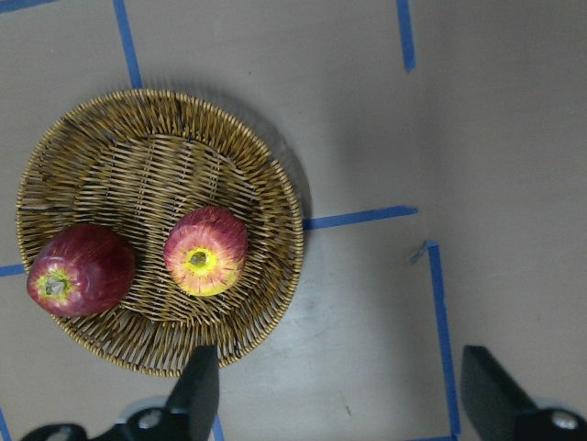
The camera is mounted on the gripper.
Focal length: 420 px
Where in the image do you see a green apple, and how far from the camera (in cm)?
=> The camera can't see the green apple from here.
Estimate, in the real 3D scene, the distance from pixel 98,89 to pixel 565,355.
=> From pixel 98,89 to pixel 565,355 it is 48.0cm.
